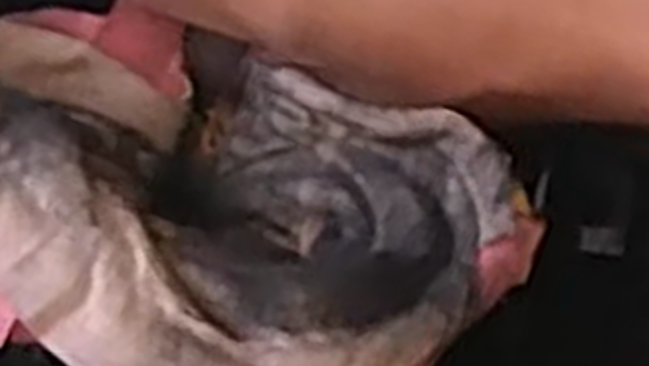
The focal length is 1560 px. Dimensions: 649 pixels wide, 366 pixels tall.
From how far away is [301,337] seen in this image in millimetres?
293

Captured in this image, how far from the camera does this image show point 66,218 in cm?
29.5

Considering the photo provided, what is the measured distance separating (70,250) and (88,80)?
0.067 metres

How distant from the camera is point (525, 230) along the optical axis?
1.044ft

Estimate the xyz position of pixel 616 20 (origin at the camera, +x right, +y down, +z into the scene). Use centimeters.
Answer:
(5.7, -3.2, 30.0)

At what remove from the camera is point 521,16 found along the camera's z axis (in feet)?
1.003

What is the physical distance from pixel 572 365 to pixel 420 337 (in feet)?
0.544

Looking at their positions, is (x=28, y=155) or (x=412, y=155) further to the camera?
(x=412, y=155)

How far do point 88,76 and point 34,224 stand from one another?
0.205 feet

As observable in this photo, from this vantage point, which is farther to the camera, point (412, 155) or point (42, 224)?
point (412, 155)

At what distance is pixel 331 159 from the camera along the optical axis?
1.140 ft

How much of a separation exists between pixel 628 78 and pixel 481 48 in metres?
0.030

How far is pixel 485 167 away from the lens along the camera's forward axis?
0.324 metres

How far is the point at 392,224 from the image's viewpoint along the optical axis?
0.324 meters

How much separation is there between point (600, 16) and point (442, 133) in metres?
0.046

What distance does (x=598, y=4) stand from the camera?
0.301 m

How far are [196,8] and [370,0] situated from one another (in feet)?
0.133

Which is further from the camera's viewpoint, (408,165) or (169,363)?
(408,165)

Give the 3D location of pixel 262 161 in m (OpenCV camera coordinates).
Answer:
(-0.014, -0.005, 0.348)

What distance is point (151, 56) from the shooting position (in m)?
0.352

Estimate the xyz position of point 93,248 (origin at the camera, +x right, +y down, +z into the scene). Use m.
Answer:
(-0.042, 0.012, 0.292)
